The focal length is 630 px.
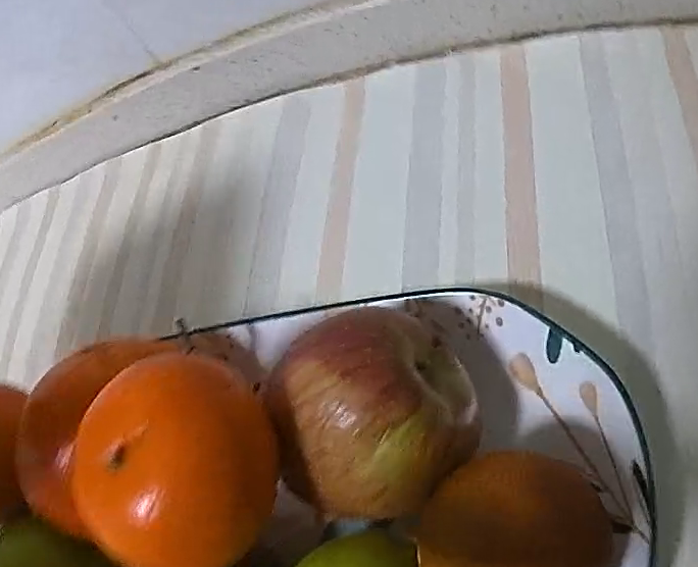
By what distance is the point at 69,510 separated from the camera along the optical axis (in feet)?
0.662

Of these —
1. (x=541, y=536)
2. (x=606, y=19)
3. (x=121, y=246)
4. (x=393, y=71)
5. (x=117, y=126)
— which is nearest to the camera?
(x=541, y=536)

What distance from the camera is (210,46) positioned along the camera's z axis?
0.348m

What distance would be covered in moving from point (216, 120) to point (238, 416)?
0.263m

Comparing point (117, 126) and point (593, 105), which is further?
point (117, 126)

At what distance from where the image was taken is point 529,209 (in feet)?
0.843

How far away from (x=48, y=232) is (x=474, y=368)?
1.090 ft

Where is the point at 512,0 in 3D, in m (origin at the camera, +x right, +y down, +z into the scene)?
(0.074, -0.149, 0.295)

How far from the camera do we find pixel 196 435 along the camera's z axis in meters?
0.152

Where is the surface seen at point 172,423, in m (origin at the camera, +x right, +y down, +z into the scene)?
(-0.045, 0.033, 0.152)

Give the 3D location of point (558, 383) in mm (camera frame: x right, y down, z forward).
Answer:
(68, 32, 194)

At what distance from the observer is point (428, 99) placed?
313 mm

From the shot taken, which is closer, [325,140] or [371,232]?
[371,232]

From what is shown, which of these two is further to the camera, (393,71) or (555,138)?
(393,71)

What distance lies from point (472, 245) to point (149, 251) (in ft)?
0.612

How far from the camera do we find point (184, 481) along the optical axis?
0.147 metres

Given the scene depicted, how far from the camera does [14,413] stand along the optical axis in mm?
239

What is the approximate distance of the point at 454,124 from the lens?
0.975 ft

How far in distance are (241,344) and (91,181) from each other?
0.770ft

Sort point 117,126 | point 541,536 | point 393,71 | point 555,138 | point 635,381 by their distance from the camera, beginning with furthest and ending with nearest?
point 117,126
point 393,71
point 555,138
point 635,381
point 541,536

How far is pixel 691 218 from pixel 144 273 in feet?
0.897

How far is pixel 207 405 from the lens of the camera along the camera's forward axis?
15.7 centimetres

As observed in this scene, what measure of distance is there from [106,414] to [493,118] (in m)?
0.215
